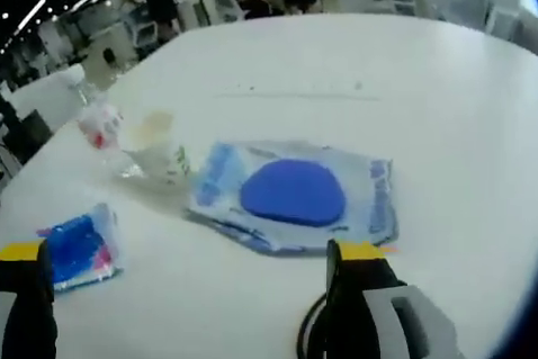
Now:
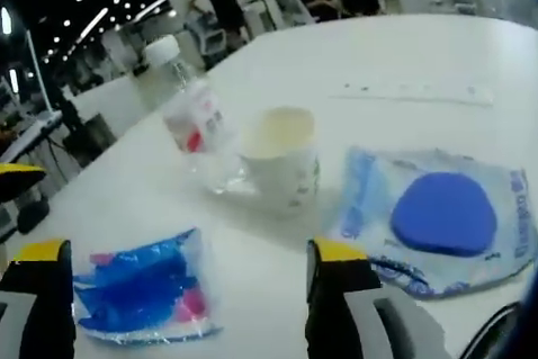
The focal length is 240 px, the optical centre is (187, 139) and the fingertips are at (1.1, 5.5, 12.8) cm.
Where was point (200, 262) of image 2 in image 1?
[109, 227]
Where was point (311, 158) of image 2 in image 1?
[172, 148]
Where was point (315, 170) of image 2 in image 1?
[180, 157]
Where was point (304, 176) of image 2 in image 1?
[169, 162]
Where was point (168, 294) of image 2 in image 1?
[88, 249]
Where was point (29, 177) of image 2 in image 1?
out of view
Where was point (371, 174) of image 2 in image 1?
[230, 160]
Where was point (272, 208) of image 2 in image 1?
[158, 186]
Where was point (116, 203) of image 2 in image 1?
[51, 191]
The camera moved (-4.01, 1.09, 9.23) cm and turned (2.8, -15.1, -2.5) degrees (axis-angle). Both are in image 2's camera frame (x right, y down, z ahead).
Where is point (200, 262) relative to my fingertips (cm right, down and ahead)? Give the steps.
Same point in image 1: (109, 227)
Lens distortion: too large to triangulate
Depth by eye ≈ 19.6 cm
Right of the camera ≈ 1.1 cm
Down from the camera ≈ 11.2 cm
Offset = (right, down, depth) - fingertips = (1.1, 11.2, 19.6) - (1.1, 5.5, 12.8) = (0.0, 5.7, 6.8) cm
Is that point where the fingertips would close? no
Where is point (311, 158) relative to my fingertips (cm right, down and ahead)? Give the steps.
Same point in image 1: (172, 148)
Lens distortion: too large to triangulate
Depth by eye ≈ 15.9 cm
Right of the camera ≈ 9.1 cm
Down from the camera ≈ 1.4 cm
Offset = (right, down, depth) - fingertips = (9.1, 1.4, 15.9) - (1.1, 5.5, 12.8) = (8.0, -4.1, 3.1) cm
Is that point where the fingertips would close? no
